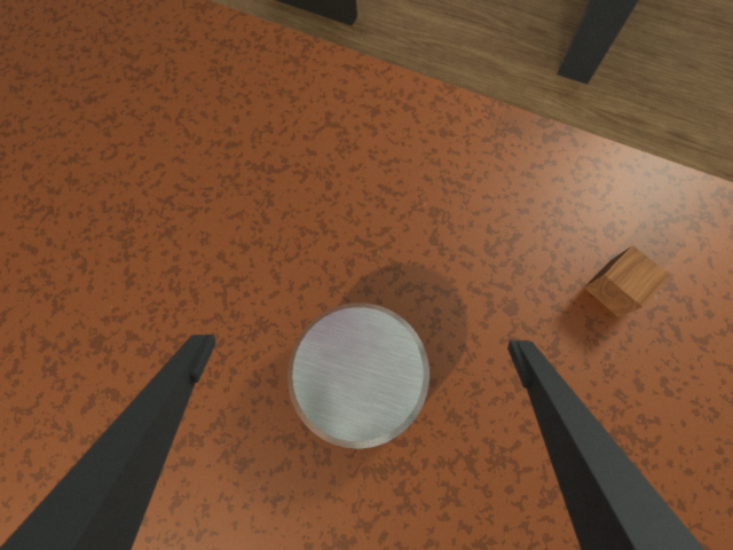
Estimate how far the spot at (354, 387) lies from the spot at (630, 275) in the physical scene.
Roughly 185 millimetres.
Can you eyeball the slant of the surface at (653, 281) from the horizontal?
Roughly 0 degrees.
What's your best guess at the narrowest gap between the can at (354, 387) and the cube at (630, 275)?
Roughly 123 millimetres.
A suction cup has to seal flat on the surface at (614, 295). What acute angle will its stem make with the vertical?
Roughly 90 degrees.
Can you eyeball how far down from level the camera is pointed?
Roughly 72 degrees.
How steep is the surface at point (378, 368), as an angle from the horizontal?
Roughly 0 degrees.
